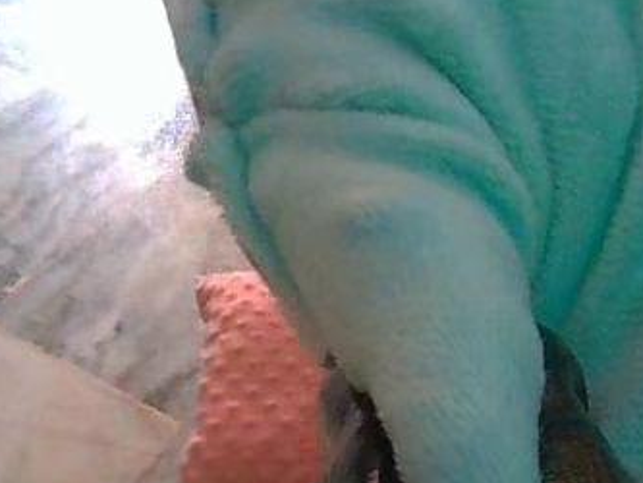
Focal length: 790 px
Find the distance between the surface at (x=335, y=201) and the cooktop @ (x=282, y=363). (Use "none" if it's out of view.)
none
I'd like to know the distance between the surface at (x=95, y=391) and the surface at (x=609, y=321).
104.2 centimeters
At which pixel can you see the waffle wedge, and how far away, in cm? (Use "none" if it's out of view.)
none
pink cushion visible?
Yes
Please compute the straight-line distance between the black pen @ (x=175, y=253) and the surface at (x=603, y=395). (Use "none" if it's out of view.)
none
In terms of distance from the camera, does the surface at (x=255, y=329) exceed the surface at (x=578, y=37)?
Yes
